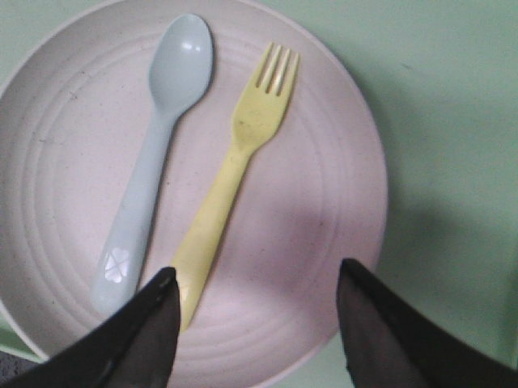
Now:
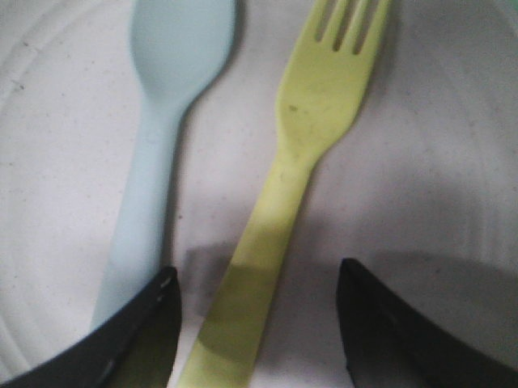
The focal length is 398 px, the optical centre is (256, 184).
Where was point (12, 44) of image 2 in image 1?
[75, 71]
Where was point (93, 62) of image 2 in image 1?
[122, 87]
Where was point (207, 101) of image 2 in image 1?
[191, 115]
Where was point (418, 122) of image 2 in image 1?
[311, 136]
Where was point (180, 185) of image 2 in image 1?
[169, 163]
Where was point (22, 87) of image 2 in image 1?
[76, 97]
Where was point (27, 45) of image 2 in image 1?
[84, 73]
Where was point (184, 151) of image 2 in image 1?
[174, 143]
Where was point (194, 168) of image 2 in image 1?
[179, 154]
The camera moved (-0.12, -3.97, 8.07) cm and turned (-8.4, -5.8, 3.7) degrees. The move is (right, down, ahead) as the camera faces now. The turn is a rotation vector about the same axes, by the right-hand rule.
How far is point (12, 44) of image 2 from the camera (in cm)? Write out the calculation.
Same point in image 1: (75, 71)
Lens distortion: small
Without the rotation = (75, 71) rotated by (8.4, 5.8, -3.7) degrees = (105, 22)
Parallax in x = 105 - 12 = 93 px
Pixels from centre = 105 - 256 = -151 px
Depth = (focal length * move right - pixels from centre * move ahead) / parallax = (398 * (-0.12) - (-151) * 8.07) / 93 = (-47.76 - (-1218.57)) / 93 = 1170.81 / 93 = 12.6 cm
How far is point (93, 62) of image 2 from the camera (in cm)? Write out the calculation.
Same point in image 1: (122, 87)
Lens distortion: small
Without the rotation = (122, 87) rotated by (8.4, 5.8, -3.7) degrees = (153, 34)
Parallax in x = 153 - 93 = 60 px
Pixels from centre = 153 - 256 = -103 px
Depth = (focal length * move right - pixels from centre * move ahead) / parallax = (398 * (-0.12) - (-103) * 8.07) / 60 = (-47.76 - (-831.21)) / 60 = 783.45 / 60 = 13.1 cm
